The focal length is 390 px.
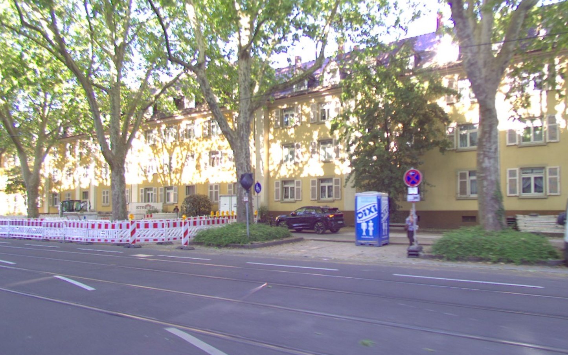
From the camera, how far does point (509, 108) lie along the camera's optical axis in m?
16.0

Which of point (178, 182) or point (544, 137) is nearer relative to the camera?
point (544, 137)

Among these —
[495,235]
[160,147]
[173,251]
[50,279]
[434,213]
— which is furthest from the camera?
[160,147]

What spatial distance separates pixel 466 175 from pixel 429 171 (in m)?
2.34

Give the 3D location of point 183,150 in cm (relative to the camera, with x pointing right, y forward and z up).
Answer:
(-943, 3802, 244)

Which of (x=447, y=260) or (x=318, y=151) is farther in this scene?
(x=318, y=151)

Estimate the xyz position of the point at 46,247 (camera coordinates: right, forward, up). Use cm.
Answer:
(-1044, 1789, -302)

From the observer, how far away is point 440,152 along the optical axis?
24.8 metres

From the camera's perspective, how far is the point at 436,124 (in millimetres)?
24985

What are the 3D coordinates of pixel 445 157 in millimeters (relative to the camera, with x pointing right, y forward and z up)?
(10345, 24572, 1235)

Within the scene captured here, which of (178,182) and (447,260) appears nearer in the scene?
(447,260)

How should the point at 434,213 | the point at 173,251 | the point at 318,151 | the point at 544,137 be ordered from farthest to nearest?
the point at 318,151
the point at 434,213
the point at 544,137
the point at 173,251

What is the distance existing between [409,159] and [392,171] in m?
4.64

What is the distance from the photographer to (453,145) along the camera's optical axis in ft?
79.7

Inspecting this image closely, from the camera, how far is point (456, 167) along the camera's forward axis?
79.2 ft

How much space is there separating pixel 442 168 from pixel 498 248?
14.4 m

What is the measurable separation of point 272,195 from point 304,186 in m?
3.15

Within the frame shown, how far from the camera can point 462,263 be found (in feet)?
36.0

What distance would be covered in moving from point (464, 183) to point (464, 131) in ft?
10.4

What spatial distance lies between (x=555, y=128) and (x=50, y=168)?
54682 millimetres

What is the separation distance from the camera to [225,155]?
3490cm

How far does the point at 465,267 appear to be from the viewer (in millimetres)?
10396

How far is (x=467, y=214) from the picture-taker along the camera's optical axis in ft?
77.0
